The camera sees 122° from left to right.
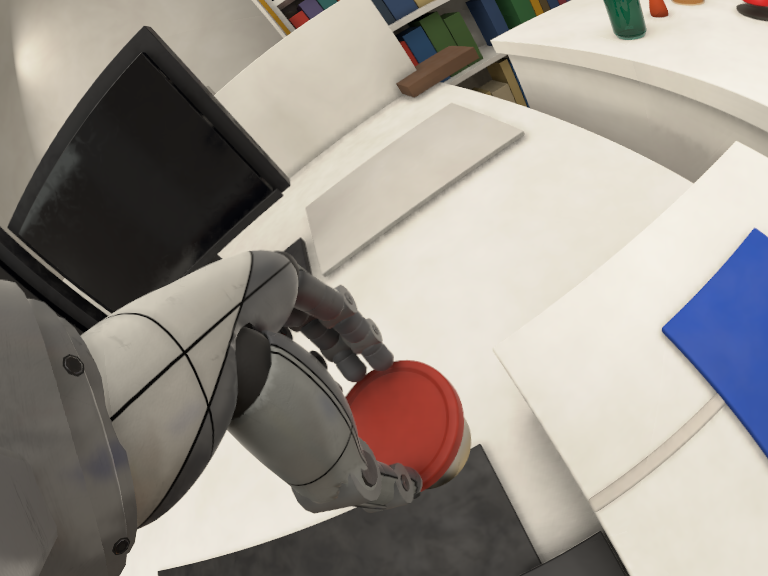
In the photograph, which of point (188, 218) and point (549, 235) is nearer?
point (549, 235)

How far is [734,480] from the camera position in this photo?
4.42 inches

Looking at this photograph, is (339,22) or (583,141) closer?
(583,141)

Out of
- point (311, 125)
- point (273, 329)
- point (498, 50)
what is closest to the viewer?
point (273, 329)

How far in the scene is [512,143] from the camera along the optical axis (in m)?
0.69

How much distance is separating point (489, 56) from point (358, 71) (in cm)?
86.8

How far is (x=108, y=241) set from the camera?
58.1 centimetres

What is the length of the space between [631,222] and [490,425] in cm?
35.0

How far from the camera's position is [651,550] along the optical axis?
4.78 inches

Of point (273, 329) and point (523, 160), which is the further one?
point (523, 160)

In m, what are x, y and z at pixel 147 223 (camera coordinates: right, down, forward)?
(-0.465, -0.127, 0.594)

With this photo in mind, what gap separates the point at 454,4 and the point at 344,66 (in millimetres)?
1026

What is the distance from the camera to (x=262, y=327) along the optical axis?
0.10 metres

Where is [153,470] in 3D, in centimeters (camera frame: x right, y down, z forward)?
(-4.0, 3.1, 4.7)

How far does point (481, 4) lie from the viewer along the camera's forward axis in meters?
1.38

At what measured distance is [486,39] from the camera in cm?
162.4

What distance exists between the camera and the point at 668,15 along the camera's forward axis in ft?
1.40

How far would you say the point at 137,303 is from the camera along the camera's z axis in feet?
0.22

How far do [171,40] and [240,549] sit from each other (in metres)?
2.36

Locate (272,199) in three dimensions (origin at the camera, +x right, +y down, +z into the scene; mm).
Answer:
(-214, -170, 653)

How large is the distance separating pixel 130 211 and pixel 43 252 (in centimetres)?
26.1

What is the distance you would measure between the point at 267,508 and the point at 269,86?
1239 mm

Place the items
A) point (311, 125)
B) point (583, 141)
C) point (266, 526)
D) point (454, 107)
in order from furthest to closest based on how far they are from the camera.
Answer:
point (311, 125), point (454, 107), point (583, 141), point (266, 526)
